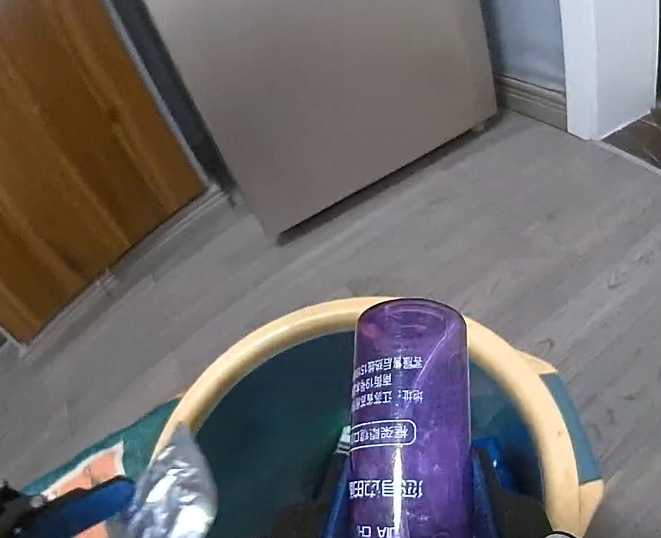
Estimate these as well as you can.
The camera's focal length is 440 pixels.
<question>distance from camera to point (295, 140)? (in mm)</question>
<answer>729 millimetres.</answer>
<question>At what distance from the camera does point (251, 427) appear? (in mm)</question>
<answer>311 millimetres.</answer>
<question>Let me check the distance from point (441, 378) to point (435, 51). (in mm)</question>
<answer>789 millimetres.</answer>
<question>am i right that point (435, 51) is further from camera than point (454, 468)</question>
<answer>Yes.</answer>
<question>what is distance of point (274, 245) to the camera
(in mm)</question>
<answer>849 millimetres.</answer>
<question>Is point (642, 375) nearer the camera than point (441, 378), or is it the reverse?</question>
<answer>Point (441, 378).</answer>
